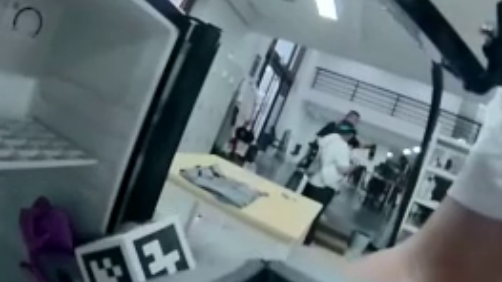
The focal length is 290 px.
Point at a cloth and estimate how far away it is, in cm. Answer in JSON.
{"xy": [207, 180], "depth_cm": 134.4}
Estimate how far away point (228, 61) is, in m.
3.49
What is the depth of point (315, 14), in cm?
349.7
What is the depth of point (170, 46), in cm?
30.6
